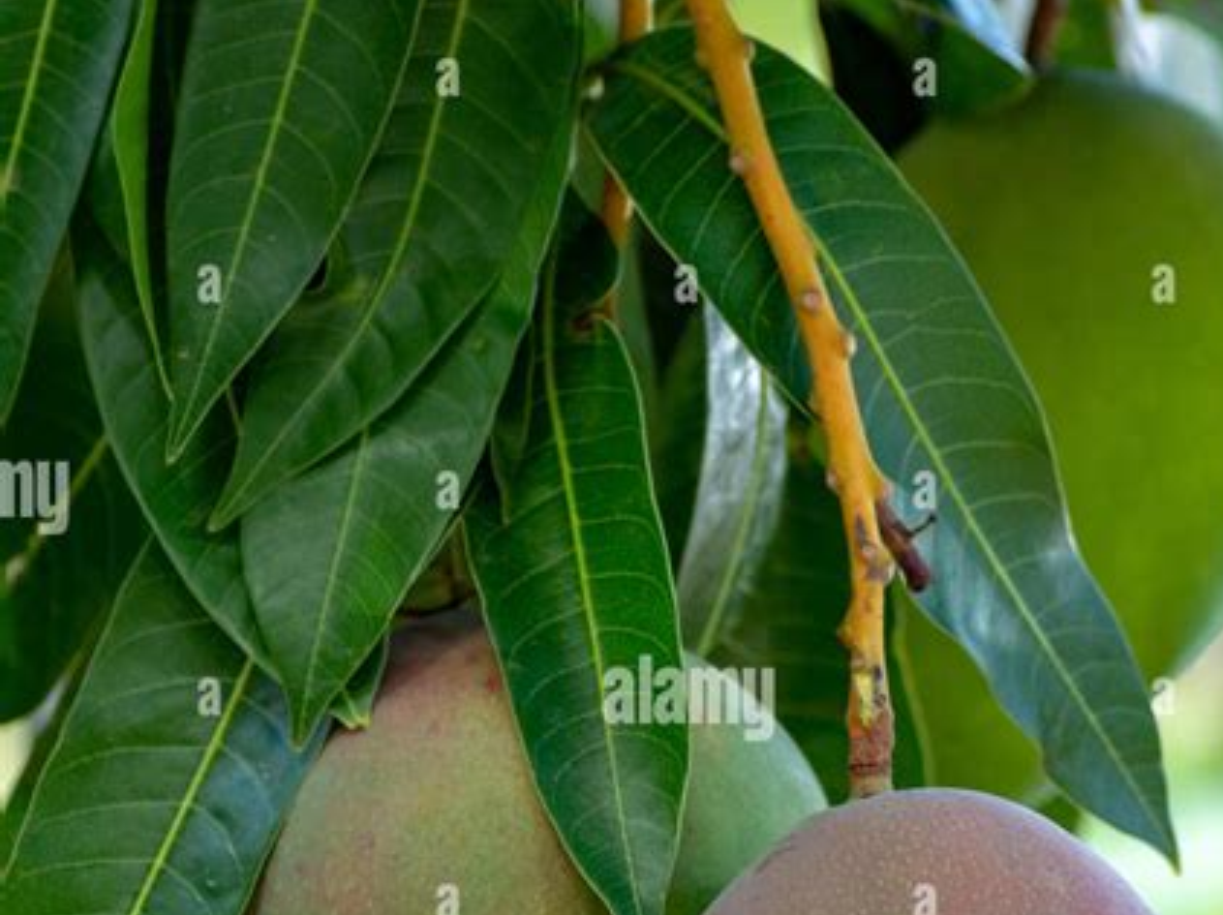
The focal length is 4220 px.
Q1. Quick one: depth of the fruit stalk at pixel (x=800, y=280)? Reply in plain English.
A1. 53.9 centimetres from the camera.

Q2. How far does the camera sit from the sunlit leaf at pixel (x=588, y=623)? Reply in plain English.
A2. The sunlit leaf at pixel (x=588, y=623) sits about 54.2 centimetres away.

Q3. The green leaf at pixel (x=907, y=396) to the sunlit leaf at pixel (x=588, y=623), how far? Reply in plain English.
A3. That's roughly 5.6 centimetres.

